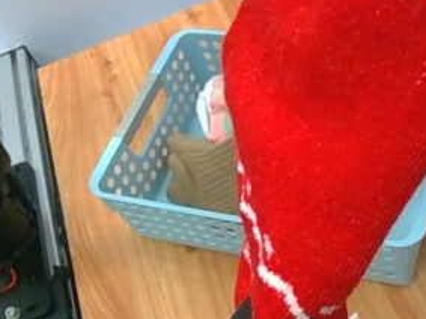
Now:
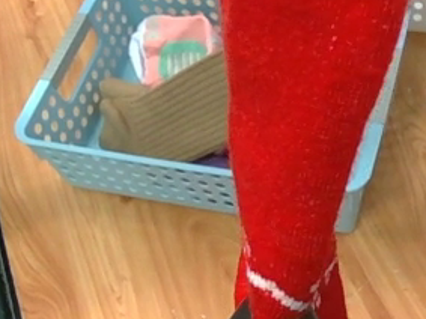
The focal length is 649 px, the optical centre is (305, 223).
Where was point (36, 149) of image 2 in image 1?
[108, 202]
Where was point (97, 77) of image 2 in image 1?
[165, 133]
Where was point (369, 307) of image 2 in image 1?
out of view
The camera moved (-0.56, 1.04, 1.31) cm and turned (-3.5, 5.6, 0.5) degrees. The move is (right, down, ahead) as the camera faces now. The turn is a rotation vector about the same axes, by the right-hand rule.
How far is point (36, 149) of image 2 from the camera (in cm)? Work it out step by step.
In image 1: (108, 202)
Lens distortion: small
Without the rotation = (108, 202) rotated by (3.5, -5.6, -0.5) degrees = (35, 163)
Shift in y = 163 - 149 = 14 px
Pixels from centre = 163 - 223 = -60 px
Depth = (focal length × move down - pixels from centre × move ahead) / shift = (649 × 1.04 - (-60) × 1.31) / 14 = (674.96 - (-78.6)) / 14 = 753.56 / 14 = 53.8 cm
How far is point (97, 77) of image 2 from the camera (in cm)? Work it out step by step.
In image 1: (165, 133)
Lens distortion: small
Without the rotation = (165, 133) rotated by (3.5, -5.6, -0.5) degrees = (94, 91)
Shift in y = 91 - 77 = 14 px
Pixels from centre = 91 - 223 = -132 px
Depth = (focal length × move down - pixels from centre × move ahead) / shift = (649 × 1.04 - (-132) × 1.31) / 14 = (674.96 - (-172.92)) / 14 = 847.88 / 14 = 60.6 cm
